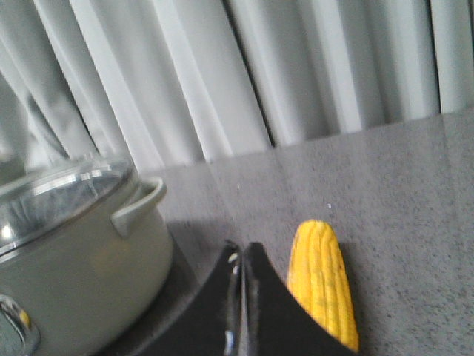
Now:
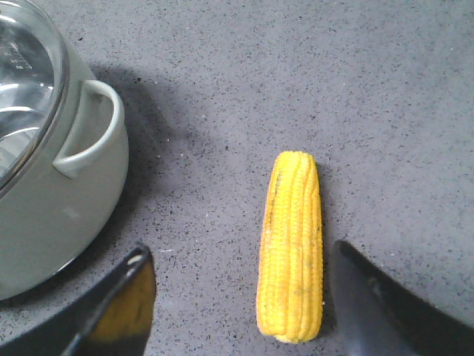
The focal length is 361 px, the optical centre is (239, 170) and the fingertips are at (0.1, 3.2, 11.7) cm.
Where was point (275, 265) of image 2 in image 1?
[297, 289]
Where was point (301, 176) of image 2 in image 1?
[316, 232]
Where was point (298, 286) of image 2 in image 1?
[321, 299]
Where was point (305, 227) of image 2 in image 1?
[324, 261]
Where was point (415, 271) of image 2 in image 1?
[460, 302]
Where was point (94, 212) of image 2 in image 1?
[137, 285]
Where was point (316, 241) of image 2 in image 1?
[338, 273]
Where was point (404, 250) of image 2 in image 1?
[442, 287]
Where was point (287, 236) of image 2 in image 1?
[307, 267]
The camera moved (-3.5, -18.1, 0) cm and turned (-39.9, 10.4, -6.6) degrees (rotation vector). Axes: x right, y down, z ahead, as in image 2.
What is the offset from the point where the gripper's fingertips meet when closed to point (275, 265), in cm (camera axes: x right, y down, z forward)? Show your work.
Same point in image 1: (297, 289)
Lens distortion: small
Corrected for the turn = (297, 289) rotated by (39.9, -10.4, 6.6) degrees = (230, 29)
Disparity in y = 29 - 265 = -236 px
Pixels from centre = 29 - 170 = -141 px
Depth = (focal length * move down - pixels from centre * move ahead) / disparity = (361 * (-18.1) - (-141) * 0) / (-236) = (-6534.1 - 0) / (-236) = -6534.1 / (-236) = 27.7 cm
Right of the camera = (x - centre x) * depth / focal length = (275 - 239) * 27.7 / 361 = 2.8 cm
Down from the camera = (y - centre y) * depth / focal length = (265 - 170) * 27.7 / 361 = 7.3 cm
From the fingertips = (right, down, depth) - fingertips = (2.8, 7.3, 27.7) - (0.1, 3.2, 11.7) = (2.7, 4.1, 16.0) cm
Between the fingers? no
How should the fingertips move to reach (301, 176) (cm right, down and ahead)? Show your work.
Same point in image 1: (316, 232)
Lens distortion: small
Corrected for the turn = (316, 232) rotated by (39.9, -10.4, 6.6) degrees = (260, -32)
Disparity in y = -32 - 176 = -208 px
Pixels from centre = -32 - 170 = -202 px
Depth = (focal length * move down - pixels from centre * move ahead) / disparity = (361 * (-18.1) - (-202) * 0) / (-208) = (-6534.1 - 0) / (-208) = -6534.1 / (-208) = 31.4 cm
Right of the camera = (x - centre x) * depth / focal length = (301 - 239) * 31.4 / 361 = 5.4 cm
Down from the camera = (y - centre y) * depth / focal length = (176 - 170) * 31.4 / 361 = 0.5 cm
From the fingertips = (right, down, depth) - fingertips = (5.4, 0.5, 31.4) - (0.1, 3.2, 11.7) = (5.3, -2.7, 19.7) cm
Between the fingers? no
